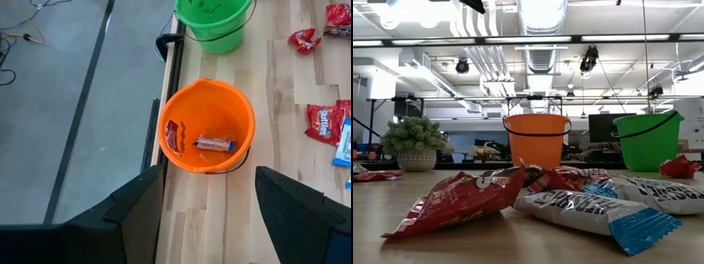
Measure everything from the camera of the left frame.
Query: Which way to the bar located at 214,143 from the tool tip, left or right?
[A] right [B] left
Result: [A] right
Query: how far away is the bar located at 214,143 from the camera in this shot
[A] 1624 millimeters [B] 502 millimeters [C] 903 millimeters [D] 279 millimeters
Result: [B] 502 millimeters
